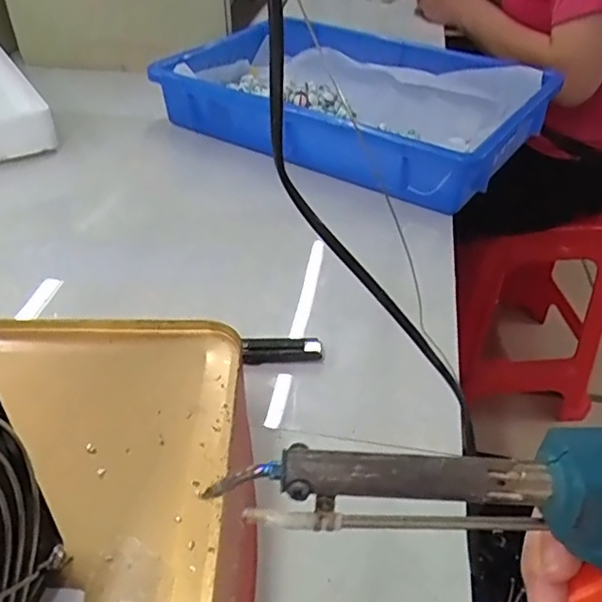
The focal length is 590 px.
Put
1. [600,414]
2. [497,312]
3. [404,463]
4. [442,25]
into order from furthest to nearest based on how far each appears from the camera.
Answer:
[497,312] → [600,414] → [442,25] → [404,463]

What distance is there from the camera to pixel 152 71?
0.602 metres

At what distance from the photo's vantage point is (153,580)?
0.205 meters

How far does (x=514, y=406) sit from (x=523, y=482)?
1.194 m

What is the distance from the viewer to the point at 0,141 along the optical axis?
55.8 cm

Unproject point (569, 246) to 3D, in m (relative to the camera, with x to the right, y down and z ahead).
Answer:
(0.496, -0.100, 1.084)

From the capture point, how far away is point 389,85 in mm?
693

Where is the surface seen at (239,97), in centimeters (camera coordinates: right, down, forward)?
(-5.9, -19.5, 56.3)

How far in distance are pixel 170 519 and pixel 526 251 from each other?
3.312ft

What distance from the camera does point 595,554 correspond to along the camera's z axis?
0.180 meters

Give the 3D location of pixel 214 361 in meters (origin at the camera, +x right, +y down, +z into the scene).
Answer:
(-0.042, 0.030, 0.285)

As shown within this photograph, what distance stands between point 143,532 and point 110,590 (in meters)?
0.022

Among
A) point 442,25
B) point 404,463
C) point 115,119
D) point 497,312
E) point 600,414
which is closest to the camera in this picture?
point 404,463

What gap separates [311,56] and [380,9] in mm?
367

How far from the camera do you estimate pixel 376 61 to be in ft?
2.249

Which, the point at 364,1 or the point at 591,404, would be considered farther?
the point at 591,404

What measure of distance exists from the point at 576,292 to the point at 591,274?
6.1cm

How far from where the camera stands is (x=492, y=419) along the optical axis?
51.48 inches

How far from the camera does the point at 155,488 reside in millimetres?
234

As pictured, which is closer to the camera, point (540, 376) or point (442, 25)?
point (442, 25)

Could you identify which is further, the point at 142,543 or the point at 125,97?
the point at 125,97

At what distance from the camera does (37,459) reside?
243 millimetres
